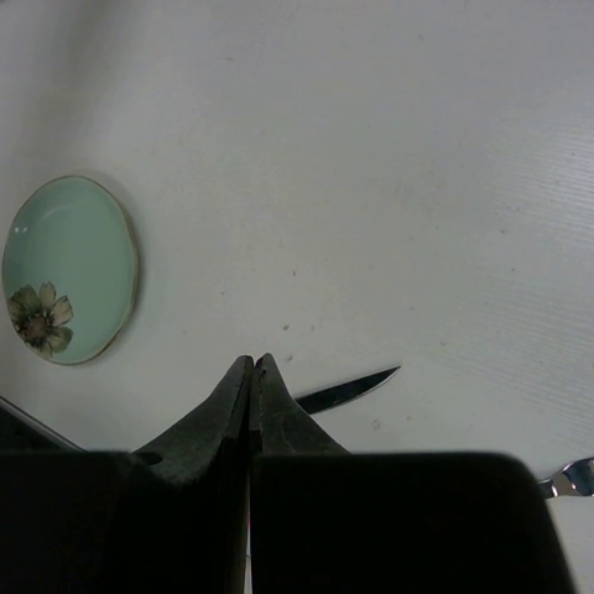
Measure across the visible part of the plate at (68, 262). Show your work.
Physical size ≈ 20.2 cm
Opposite edges: (70, 176), (70, 364)
Size in pixels = 364 - 176 = 188 px
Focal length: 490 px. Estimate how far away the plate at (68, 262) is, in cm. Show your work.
Depth = focal length · physical size / size in pixels = 490 · 20.2 / 188 = 52.6 cm
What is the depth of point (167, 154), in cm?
47.7
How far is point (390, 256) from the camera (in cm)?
38.0
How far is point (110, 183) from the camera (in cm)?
51.1
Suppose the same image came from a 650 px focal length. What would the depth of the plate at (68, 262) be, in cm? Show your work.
Depth = focal length · physical size / size in pixels = 650 · 20.2 / 188 = 69.8 cm
